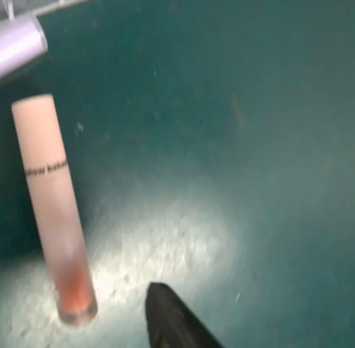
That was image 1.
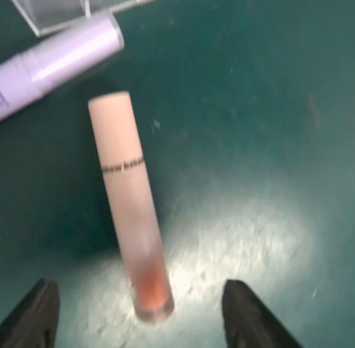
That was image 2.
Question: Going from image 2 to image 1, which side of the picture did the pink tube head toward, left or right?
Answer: left

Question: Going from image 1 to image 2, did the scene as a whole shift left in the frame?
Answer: no

